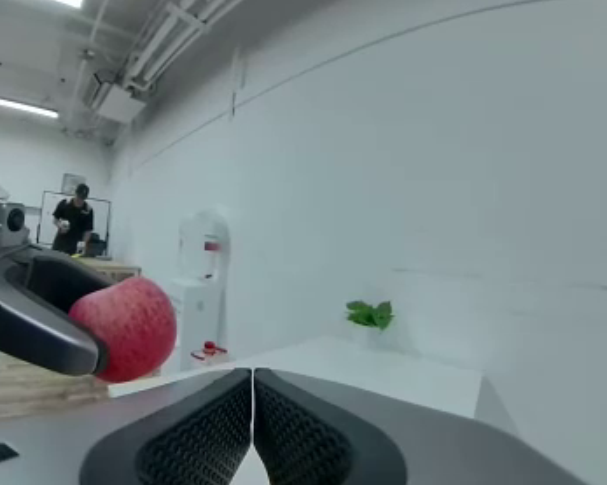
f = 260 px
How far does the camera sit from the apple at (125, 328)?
Roughly 13 cm from the viewpoint.

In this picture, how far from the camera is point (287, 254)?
Roughly 140 cm from the viewpoint.

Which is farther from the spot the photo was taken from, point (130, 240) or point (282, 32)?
That would be point (130, 240).

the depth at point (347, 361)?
It's roughly 86 cm from the lens.

